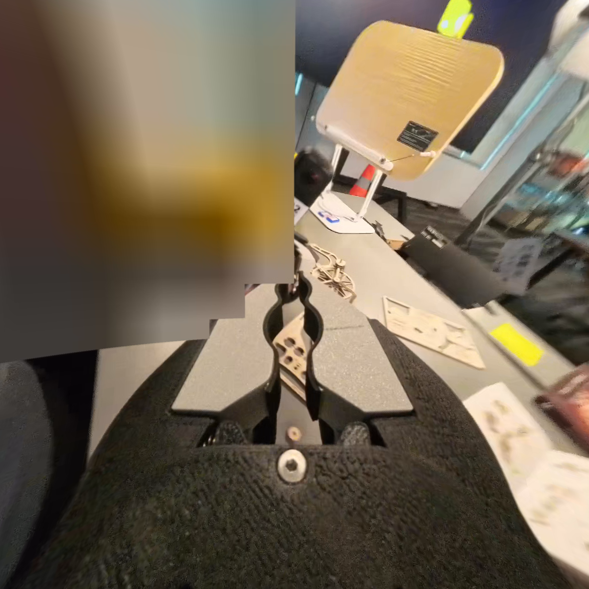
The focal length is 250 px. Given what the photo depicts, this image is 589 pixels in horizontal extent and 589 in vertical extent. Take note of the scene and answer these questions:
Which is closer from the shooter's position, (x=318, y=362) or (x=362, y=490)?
(x=362, y=490)

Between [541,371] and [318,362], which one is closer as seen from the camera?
[318,362]

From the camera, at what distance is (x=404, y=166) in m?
0.503

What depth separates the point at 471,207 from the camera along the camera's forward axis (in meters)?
4.564

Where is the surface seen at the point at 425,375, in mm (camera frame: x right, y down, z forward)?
(39, 24, 73)

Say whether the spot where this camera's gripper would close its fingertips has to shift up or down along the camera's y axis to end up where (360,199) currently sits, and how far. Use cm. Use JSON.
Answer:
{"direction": "up", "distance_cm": 31.2}

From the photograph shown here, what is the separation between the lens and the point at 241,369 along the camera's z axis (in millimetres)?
76

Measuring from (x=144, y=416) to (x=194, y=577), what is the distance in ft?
0.120

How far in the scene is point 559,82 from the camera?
3487 millimetres

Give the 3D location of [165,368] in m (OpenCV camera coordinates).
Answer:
(-0.040, 0.023, 0.076)

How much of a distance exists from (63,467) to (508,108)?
5.446m

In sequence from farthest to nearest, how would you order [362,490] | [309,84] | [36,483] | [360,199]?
[309,84] → [360,199] → [36,483] → [362,490]

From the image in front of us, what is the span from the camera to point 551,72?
3.375 metres

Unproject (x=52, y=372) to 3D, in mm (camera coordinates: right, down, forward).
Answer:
(-248, 80, 254)

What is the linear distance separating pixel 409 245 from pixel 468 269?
0.160m

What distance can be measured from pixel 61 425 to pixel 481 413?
452mm

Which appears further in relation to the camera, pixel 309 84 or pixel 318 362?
pixel 309 84

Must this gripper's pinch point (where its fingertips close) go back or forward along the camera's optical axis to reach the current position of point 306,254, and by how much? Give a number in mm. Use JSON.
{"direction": "forward", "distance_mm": 71}

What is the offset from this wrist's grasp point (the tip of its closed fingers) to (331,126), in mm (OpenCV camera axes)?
(89, -385, 433)

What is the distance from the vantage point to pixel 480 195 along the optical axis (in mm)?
4440

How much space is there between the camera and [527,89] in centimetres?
343.0

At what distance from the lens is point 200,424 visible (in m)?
0.062

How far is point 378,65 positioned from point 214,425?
29.10 inches

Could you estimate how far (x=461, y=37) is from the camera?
4.313 ft

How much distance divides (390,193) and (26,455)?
7.441 feet

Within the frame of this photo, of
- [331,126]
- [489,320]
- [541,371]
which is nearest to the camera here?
[541,371]

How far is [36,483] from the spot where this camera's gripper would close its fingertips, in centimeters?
26.0
